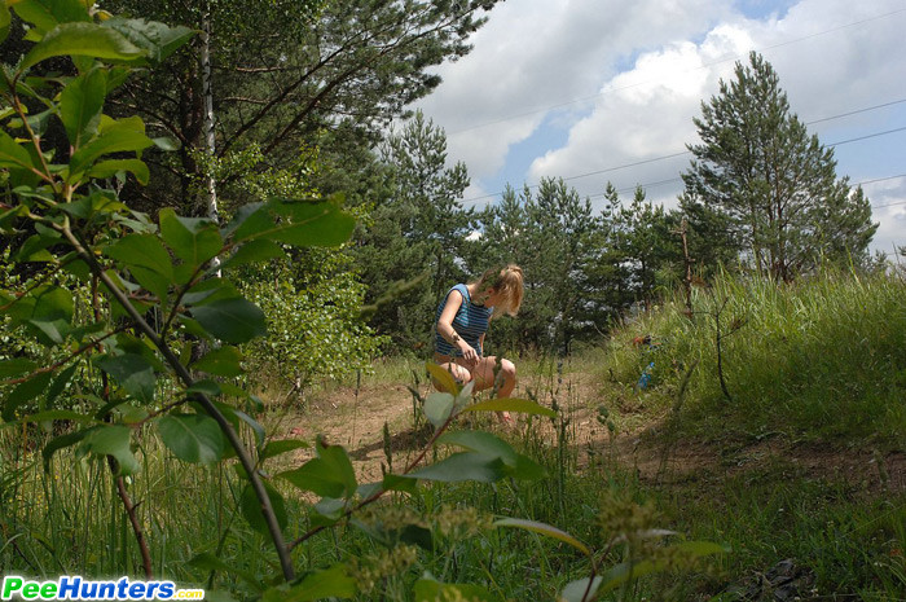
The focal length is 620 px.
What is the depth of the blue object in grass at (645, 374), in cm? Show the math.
Endpoints: (652, 361), (640, 389)
Actual size: about 24.7 cm
Size in pixels = sqrt((652 - 640)^2 + (389 - 361)^2) = 30 px
Depth = focal length * actual size / size in pixels = 620 * 24.7 / 30 = 510.5 cm
